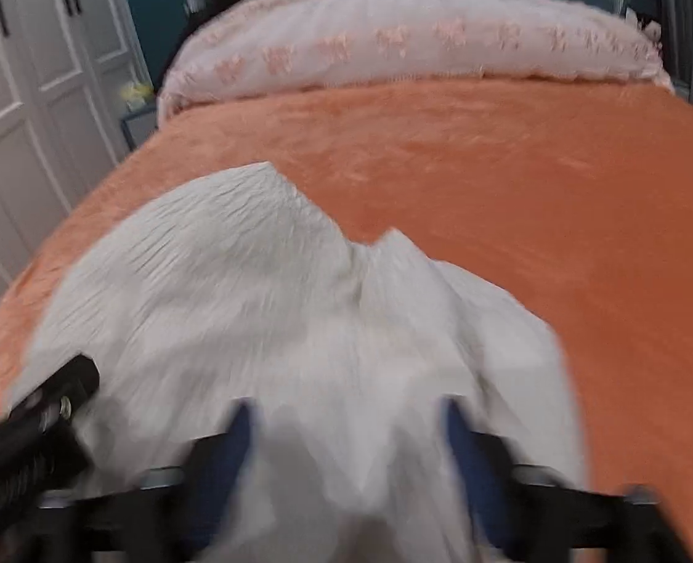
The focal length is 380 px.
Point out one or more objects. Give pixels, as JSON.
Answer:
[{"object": "garment", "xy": [236, 285]}]

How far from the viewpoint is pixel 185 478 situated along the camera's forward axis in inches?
2.89

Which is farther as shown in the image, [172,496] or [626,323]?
[626,323]

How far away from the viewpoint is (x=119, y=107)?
1439 mm

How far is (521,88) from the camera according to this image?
764 millimetres

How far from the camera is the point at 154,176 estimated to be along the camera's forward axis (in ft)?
2.03

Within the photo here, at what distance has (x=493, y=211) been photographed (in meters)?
0.38

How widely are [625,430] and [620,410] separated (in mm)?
15

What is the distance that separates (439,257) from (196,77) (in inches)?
39.31

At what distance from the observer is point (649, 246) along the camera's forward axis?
311 millimetres

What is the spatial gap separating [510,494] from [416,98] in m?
0.80

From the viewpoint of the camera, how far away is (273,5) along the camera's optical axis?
851 millimetres

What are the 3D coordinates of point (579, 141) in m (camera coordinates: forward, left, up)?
(0.511, -0.384, 0.237)

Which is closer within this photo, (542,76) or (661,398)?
(661,398)

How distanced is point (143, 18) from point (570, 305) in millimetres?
2162

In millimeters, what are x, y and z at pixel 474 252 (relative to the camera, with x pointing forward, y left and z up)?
(337, -118, 28)

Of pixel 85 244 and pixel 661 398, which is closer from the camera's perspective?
pixel 661 398

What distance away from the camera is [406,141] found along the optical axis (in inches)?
21.53
